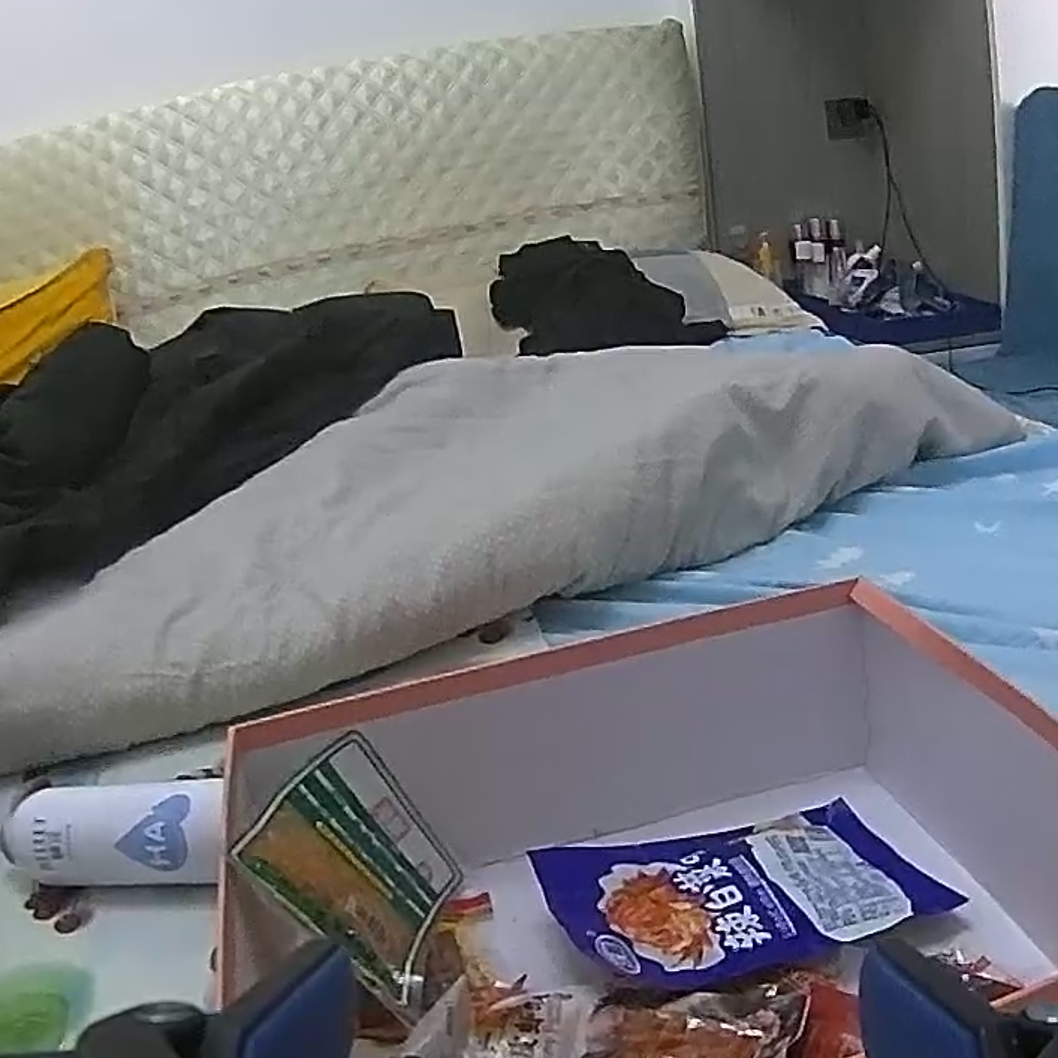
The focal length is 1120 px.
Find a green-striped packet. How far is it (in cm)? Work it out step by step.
Location: (341, 853)
Opposite edges: (284, 785), (431, 926)
Size in the image = sqrt((431 - 284)^2 + (926 - 785)^2) = 204 px
Physical size ≈ 9.8 cm
Depth = focal length * physical size / size in the image = 1120 * 9.8 / 204 = 53.8 cm
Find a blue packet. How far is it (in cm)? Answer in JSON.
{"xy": [740, 898], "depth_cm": 49.5}
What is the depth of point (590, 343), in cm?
150.6
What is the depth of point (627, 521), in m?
0.823
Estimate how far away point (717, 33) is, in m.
1.935
